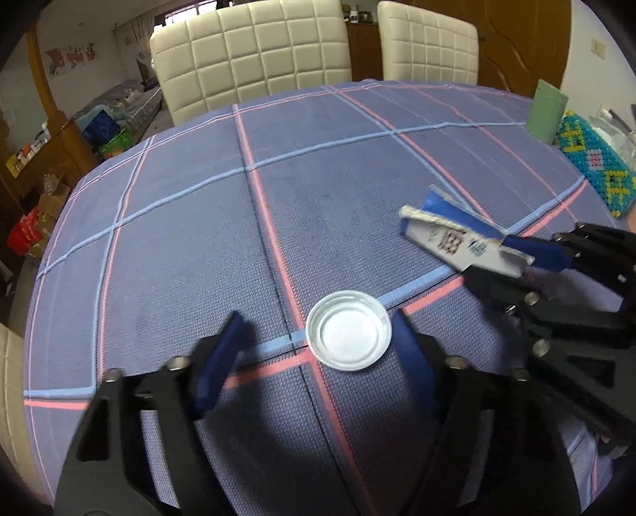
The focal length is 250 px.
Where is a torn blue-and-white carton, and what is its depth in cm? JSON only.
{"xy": [457, 238], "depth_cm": 12.2}
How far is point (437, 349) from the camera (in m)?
0.082
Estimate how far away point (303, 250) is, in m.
0.152
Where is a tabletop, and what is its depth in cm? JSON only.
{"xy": [178, 222], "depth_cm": 17.6}
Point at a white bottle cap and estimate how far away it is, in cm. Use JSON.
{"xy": [349, 335], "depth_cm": 11.6}
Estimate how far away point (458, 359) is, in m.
0.072
